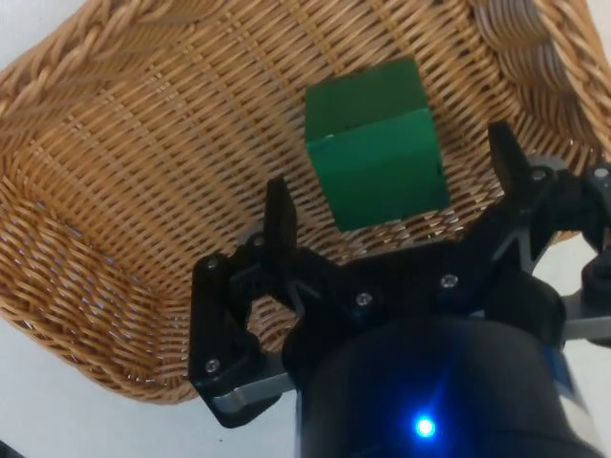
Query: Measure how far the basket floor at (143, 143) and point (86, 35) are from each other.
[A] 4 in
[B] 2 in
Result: [A]
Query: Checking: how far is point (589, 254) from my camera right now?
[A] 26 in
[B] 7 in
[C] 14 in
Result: [C]
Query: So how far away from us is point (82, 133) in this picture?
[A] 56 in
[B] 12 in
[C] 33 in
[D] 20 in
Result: [B]
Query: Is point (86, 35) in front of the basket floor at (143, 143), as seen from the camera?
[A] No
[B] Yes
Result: [B]
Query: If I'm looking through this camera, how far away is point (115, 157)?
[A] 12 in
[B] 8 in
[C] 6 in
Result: [A]
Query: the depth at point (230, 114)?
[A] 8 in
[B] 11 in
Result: [B]
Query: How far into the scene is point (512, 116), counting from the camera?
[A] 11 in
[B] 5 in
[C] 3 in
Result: [A]
